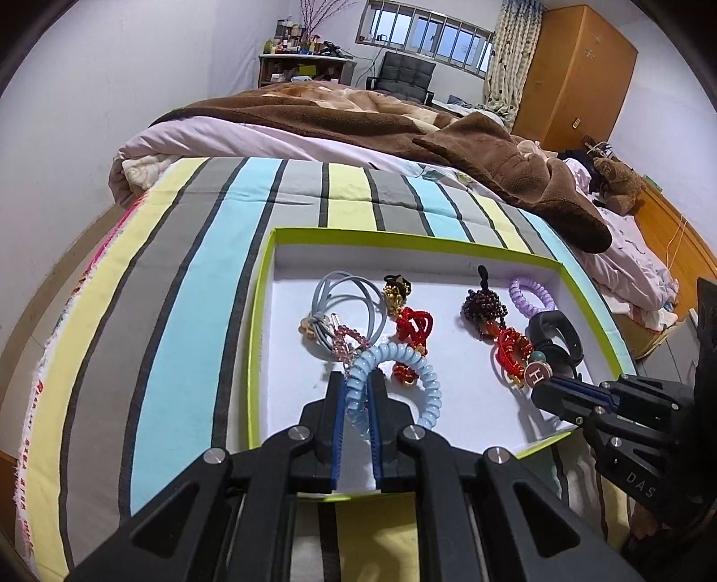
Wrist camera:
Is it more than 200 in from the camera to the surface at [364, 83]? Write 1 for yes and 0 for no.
0
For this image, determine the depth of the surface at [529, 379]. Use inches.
6.0 in from the camera.
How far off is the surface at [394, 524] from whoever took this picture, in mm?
I'd estimate 101 mm.
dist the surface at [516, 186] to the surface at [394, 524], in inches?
It's about 25.7 in.
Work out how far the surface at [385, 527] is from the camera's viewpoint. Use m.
Looks like 0.100 m.
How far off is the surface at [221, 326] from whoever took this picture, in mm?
It's about 151 mm away.
